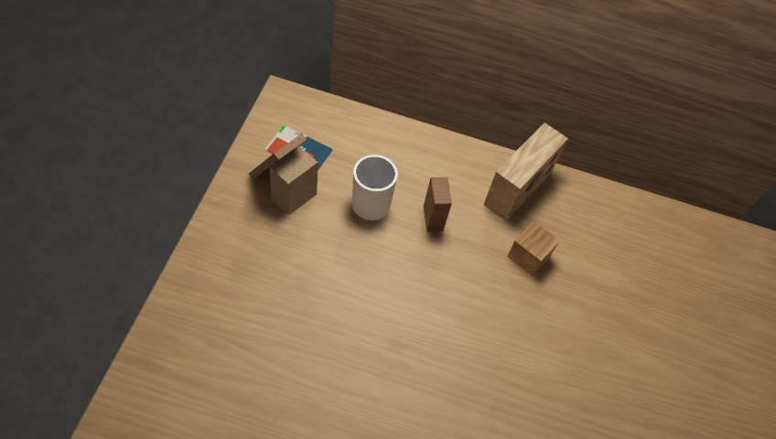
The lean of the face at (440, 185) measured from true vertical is 90 deg.
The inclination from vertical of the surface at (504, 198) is 0 deg.
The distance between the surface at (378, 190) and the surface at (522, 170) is 7.9 in.
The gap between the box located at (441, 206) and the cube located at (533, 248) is 3.8 in.
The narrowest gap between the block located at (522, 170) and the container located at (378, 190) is 5.3 in.
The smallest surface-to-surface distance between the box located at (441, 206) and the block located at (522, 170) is 2.6 in.
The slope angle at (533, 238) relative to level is 0 deg.
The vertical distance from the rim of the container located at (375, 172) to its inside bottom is 2.9 in.
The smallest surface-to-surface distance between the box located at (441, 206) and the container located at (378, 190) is 1.8 in.
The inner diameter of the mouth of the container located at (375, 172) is 2.1 in.
